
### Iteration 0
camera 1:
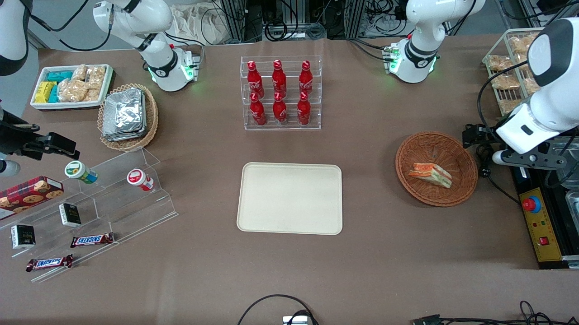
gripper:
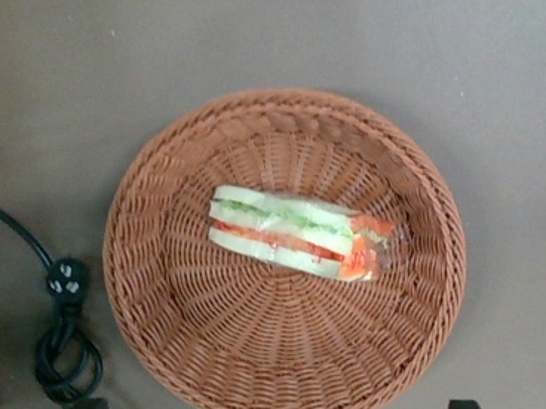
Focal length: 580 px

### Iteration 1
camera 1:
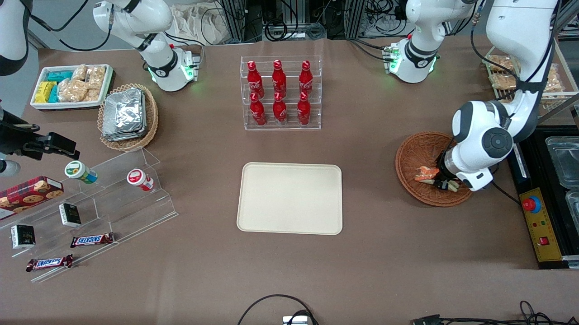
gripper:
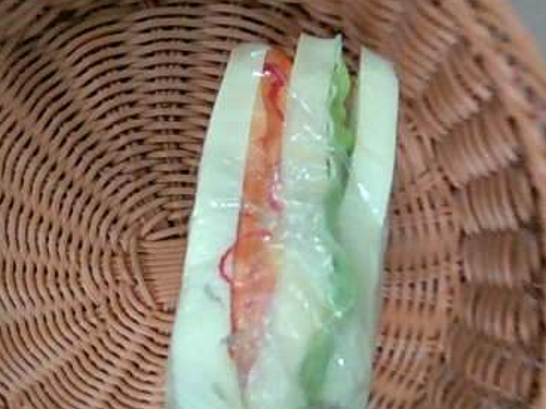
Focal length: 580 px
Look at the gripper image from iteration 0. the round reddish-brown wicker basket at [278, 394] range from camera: 521 mm

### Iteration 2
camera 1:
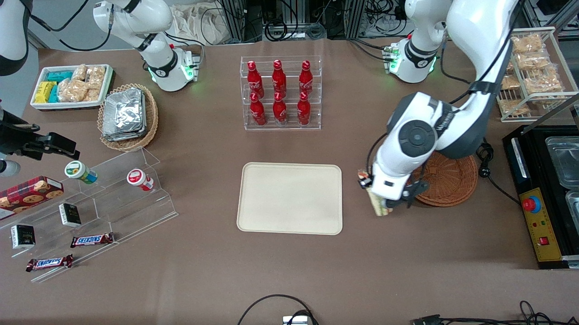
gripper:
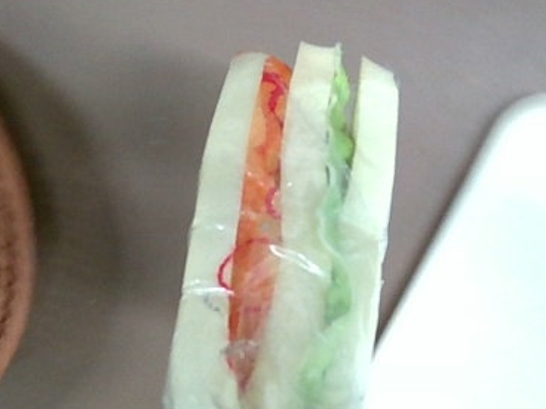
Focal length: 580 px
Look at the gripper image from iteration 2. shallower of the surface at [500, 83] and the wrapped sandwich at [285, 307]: the wrapped sandwich at [285, 307]
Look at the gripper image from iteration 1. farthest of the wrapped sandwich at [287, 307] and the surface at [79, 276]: the surface at [79, 276]
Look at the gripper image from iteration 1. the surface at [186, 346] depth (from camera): 114 mm
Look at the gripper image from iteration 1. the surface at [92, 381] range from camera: 252 mm
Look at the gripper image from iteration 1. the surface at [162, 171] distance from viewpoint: 235 mm
